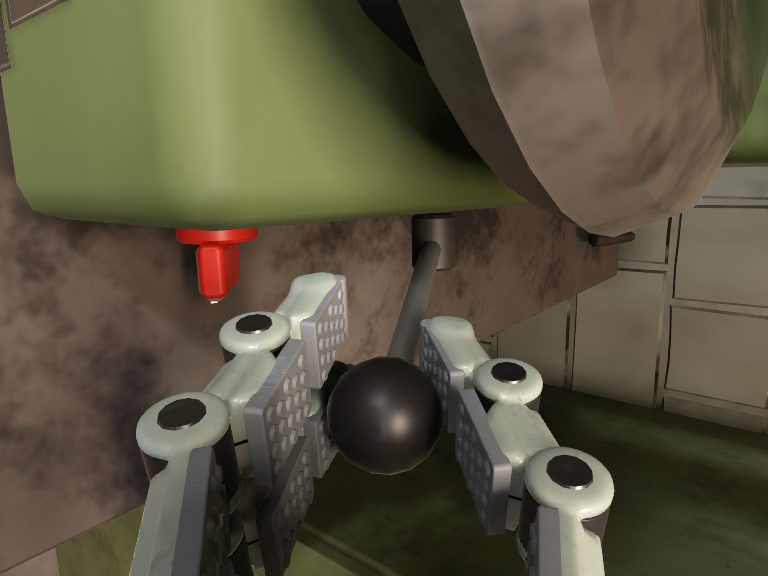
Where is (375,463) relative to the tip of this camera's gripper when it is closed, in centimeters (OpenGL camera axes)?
(-0.2, -2.0, 2.4)

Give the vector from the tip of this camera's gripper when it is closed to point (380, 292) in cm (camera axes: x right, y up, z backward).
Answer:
(-0.3, 1.7, -19.8)

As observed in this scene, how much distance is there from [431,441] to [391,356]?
2.9 cm

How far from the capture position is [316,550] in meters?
0.472

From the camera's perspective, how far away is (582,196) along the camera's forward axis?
104mm

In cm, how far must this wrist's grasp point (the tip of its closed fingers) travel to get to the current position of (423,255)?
6.6

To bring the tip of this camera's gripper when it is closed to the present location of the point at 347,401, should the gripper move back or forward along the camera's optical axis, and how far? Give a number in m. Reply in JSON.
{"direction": "back", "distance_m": 0.023}

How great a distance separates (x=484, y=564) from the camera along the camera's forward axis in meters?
0.447

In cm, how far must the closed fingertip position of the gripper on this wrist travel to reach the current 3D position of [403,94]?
7.3

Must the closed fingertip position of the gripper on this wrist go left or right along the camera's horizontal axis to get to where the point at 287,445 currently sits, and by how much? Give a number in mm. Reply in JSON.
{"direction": "left", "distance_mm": 19}

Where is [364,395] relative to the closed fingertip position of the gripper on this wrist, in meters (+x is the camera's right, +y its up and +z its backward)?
(-0.005, -0.004, 0.024)

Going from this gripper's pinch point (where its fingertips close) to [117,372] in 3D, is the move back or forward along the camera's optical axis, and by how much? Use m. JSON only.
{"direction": "forward", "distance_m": 0.073}

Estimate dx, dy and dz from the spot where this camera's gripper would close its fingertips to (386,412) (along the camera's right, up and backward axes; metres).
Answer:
(0.000, -0.008, 0.026)

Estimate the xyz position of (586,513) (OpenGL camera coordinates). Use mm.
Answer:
(33, -37, -89)

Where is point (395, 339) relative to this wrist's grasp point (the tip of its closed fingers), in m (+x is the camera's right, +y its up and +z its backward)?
(0.003, 0.005, -0.009)

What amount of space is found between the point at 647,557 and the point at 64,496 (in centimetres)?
44.2

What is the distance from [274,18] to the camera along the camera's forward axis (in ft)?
0.396

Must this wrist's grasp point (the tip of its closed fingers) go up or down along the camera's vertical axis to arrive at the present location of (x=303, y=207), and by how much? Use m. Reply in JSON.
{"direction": "up", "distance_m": 0.039}

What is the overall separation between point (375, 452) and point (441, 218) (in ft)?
0.374

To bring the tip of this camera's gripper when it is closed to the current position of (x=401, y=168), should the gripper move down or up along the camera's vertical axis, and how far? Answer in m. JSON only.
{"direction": "up", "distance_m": 0.053}
